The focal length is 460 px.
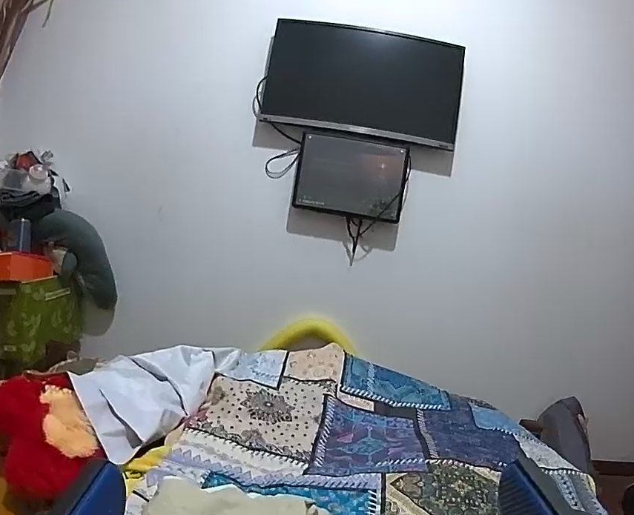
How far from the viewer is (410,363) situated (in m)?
1.799

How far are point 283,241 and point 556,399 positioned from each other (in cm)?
137.3

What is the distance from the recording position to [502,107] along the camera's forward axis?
1.703m

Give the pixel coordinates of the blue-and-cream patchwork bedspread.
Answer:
(459,450)

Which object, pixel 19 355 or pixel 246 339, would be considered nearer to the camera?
pixel 19 355

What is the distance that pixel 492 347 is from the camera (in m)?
1.767

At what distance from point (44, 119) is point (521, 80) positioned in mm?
2120

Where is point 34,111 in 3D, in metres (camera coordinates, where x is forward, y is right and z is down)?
(1.816, -1.335, -0.761)

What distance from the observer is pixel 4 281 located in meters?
1.375

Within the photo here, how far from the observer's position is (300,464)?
0.724 m

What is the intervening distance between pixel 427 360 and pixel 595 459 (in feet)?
3.457

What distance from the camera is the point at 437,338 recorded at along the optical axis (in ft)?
5.852

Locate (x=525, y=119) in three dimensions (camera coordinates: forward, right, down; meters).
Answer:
(1.699, 0.852, -0.601)

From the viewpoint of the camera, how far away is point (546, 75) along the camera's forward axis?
167.7 cm

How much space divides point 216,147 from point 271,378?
112.7 centimetres

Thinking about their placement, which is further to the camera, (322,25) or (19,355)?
(322,25)

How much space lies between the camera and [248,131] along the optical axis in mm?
1776
